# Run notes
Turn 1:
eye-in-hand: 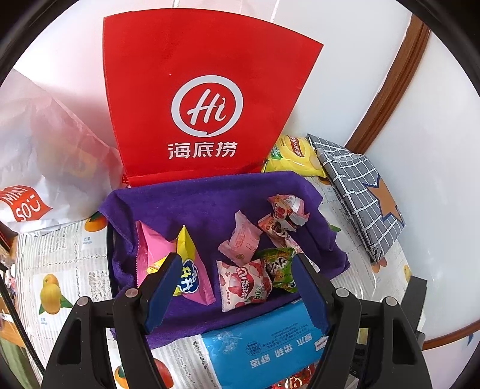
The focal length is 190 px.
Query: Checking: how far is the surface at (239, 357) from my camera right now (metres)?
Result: 0.139 meters
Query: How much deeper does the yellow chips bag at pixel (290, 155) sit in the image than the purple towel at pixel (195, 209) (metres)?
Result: 0.074 meters
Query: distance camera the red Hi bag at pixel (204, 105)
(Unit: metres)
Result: 0.183 meters
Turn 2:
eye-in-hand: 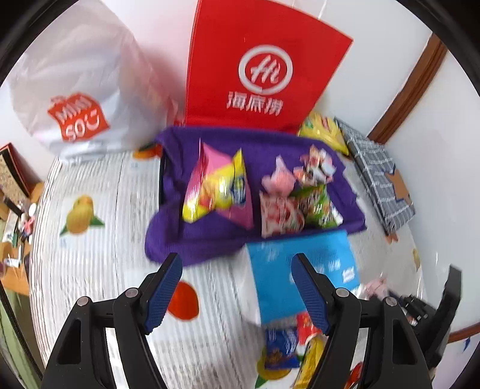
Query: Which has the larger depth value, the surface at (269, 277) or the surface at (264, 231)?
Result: the surface at (264, 231)
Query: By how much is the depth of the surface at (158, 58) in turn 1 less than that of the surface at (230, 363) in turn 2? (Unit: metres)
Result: 0.049 meters
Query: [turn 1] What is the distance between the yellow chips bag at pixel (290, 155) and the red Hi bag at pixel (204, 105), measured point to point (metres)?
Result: 0.231 meters
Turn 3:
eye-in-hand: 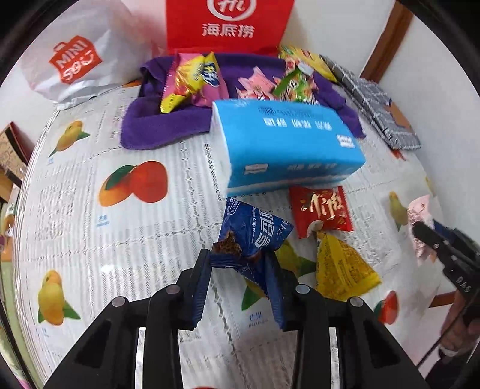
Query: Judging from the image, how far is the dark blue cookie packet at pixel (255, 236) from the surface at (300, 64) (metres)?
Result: 0.289 meters
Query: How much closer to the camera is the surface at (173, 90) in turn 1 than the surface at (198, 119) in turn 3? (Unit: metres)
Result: 0.027 meters
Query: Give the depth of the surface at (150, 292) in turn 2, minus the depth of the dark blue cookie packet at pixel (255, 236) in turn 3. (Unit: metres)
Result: -0.042 meters
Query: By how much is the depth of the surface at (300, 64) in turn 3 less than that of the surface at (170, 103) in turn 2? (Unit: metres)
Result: 0.063 meters
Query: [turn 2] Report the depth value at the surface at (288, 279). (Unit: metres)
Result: 0.175 meters
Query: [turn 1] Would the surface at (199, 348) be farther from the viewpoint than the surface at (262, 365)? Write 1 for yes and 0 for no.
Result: 1
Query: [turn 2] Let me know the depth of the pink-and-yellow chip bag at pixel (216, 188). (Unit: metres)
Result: 0.208 meters
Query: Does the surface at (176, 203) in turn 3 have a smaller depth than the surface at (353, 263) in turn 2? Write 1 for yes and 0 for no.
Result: 1
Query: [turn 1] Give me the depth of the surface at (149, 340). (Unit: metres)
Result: 0.146 meters
